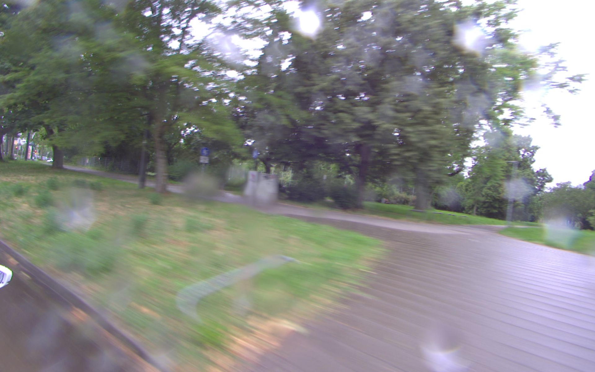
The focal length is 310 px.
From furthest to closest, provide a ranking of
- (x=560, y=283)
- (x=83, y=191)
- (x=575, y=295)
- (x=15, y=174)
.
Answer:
1. (x=15, y=174)
2. (x=83, y=191)
3. (x=560, y=283)
4. (x=575, y=295)

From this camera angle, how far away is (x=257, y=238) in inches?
260

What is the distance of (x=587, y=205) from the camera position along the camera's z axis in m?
44.3

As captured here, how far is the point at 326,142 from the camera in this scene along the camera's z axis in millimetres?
14793

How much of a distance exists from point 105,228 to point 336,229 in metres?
5.33

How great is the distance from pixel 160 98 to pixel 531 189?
52843mm

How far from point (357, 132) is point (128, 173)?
25.6 meters

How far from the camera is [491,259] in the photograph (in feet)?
22.1

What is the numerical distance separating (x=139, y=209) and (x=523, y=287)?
28.9 feet

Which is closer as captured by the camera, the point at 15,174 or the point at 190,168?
the point at 15,174

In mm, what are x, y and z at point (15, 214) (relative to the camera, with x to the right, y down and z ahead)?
(-6257, 428, 6755)

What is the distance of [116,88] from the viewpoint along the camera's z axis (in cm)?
961

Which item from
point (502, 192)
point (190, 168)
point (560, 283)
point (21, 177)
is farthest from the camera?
point (502, 192)

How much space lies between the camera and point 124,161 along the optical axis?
3056cm

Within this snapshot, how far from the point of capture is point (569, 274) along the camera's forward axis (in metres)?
6.06

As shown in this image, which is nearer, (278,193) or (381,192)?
(278,193)

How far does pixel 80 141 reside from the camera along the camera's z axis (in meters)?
9.29

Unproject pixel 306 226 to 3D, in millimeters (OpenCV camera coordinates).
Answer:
(204, 856, 8565)

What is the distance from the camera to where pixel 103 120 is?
12035 mm

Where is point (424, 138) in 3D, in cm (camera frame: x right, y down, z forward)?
(475, -204, 1157)

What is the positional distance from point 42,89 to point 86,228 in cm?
615

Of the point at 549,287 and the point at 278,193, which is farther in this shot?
the point at 278,193

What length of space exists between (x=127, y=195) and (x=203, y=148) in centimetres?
1092
